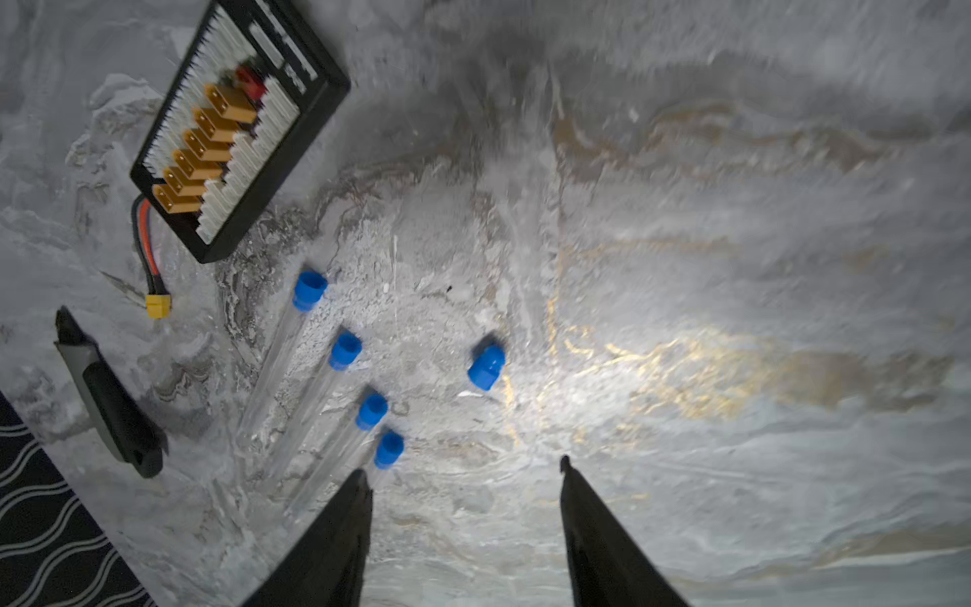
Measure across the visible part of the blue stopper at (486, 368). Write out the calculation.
Actual size ≈ 2.4 cm
Endpoints: (474, 385), (501, 349)
Size in the image = √((501 - 474)² + (385 - 349)²) = 45 px
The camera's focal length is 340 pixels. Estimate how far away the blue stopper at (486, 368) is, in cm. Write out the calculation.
Distance = focal length × actual size / size in the image = 340 × 2.4 / 45 = 18.1 cm
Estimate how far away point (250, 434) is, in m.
0.28
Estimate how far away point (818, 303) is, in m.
0.15
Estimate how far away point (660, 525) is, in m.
0.20
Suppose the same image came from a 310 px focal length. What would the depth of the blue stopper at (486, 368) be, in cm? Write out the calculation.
Distance = focal length × actual size / size in the image = 310 × 2.4 / 45 = 16.5 cm
